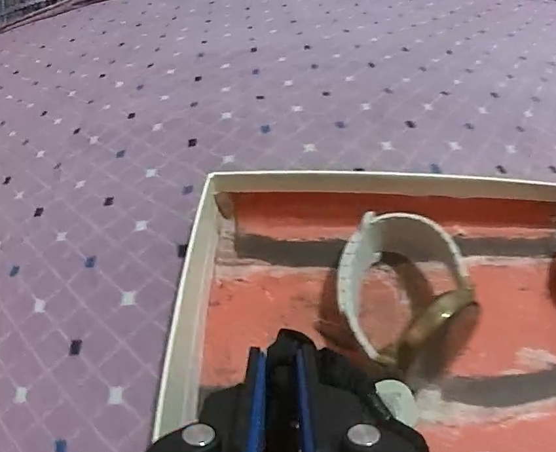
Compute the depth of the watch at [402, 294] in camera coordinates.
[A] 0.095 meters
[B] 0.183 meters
[B] 0.183 meters
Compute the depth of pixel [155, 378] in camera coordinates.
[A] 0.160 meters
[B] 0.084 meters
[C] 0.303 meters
[A] 0.160 meters
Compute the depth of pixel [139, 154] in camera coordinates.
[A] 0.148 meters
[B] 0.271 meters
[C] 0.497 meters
[B] 0.271 meters
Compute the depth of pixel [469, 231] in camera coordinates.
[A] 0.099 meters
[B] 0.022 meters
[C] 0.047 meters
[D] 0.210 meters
[D] 0.210 meters
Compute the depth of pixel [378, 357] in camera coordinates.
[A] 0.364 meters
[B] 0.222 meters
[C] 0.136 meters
[C] 0.136 meters
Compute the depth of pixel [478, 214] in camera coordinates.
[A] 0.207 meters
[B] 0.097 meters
[A] 0.207 meters
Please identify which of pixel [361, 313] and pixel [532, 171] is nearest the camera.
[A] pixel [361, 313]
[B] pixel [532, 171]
[A] pixel [361, 313]
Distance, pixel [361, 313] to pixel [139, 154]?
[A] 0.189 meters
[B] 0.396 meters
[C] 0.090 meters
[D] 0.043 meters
[A] 0.189 meters
